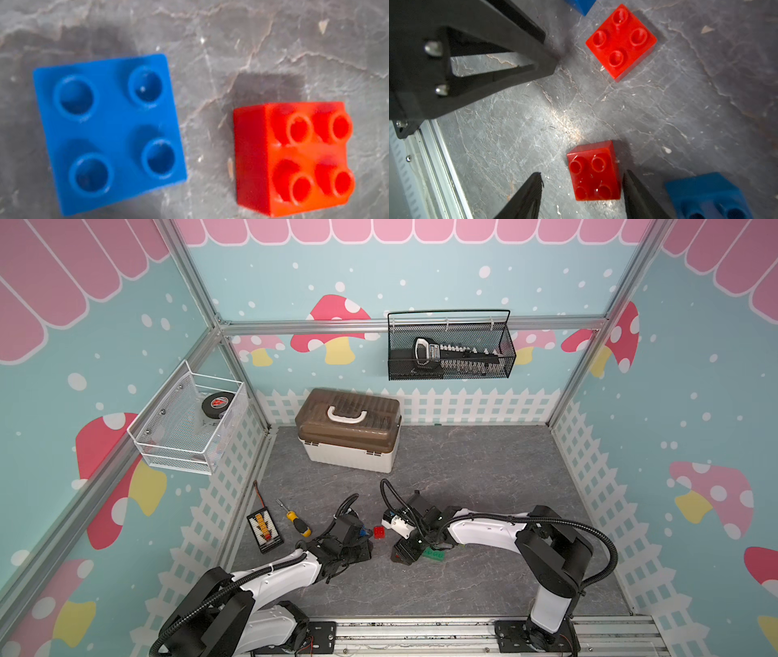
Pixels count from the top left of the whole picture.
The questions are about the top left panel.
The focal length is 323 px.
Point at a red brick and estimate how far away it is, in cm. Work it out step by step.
Location: (295, 158)
Endpoints: (235, 161), (347, 157)
Span in pixels = sqrt((347 - 235)^2 + (161 - 157)^2) = 112 px
Real span: about 3.6 cm
Depth = focal length * real span / span in pixels = 323 * 3.6 / 112 = 10.4 cm
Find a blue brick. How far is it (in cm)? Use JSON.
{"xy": [109, 133], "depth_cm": 7.5}
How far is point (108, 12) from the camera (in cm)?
9.5
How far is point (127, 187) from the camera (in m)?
0.08
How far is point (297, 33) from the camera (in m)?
0.12
